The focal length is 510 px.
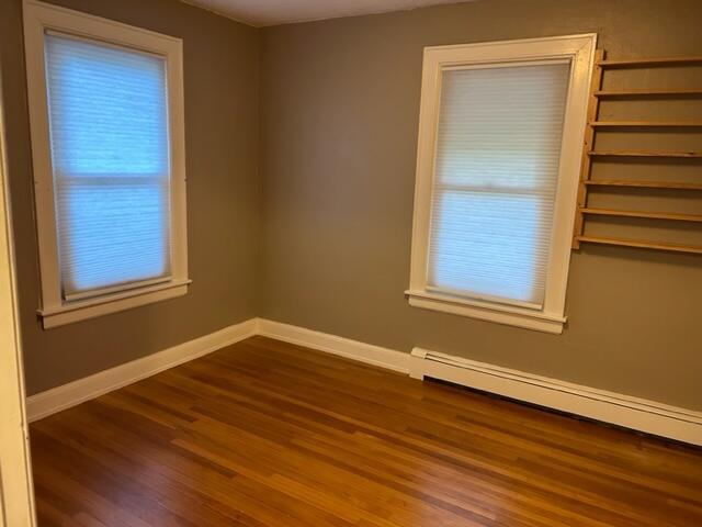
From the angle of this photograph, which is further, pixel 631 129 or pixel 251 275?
pixel 251 275

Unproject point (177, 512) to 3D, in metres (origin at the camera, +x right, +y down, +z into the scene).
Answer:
(-0.70, 1.00, 2.07)

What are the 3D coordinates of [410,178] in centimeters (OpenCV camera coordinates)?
(39, -55, 331)

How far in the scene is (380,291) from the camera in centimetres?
357

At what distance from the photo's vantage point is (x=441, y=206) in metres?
3.25

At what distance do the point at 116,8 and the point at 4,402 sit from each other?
104 inches

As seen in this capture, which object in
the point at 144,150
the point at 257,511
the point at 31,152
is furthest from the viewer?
the point at 144,150

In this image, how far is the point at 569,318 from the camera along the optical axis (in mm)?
2955

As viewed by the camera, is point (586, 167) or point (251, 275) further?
point (251, 275)

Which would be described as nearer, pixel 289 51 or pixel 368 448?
pixel 368 448

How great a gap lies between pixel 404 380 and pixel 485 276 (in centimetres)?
88

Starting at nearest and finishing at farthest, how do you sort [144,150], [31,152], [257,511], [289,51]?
[257,511], [31,152], [144,150], [289,51]

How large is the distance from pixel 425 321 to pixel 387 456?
3.66 ft

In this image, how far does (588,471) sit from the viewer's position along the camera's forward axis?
2.46 metres

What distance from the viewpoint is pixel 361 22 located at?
333 cm

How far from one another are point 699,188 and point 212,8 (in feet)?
9.82

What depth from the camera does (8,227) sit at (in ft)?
2.68

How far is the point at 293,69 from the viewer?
12.0 ft

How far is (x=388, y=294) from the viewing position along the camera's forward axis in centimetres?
354

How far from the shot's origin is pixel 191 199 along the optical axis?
3432mm

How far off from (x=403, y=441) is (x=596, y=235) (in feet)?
5.03

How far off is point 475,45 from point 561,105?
1.99 ft

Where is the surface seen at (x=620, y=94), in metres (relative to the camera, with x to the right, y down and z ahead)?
(1.37, -0.86, 2.61)
